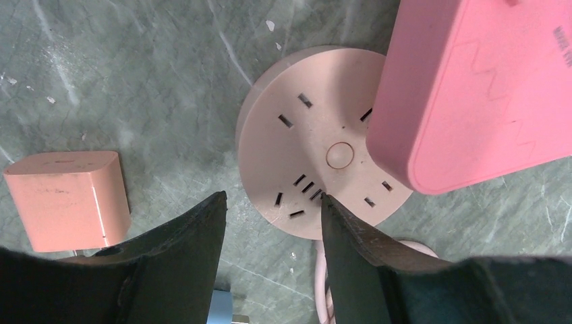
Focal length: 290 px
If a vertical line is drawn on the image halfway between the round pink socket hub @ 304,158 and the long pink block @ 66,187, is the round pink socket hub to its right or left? right
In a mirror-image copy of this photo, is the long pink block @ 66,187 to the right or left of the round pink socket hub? right
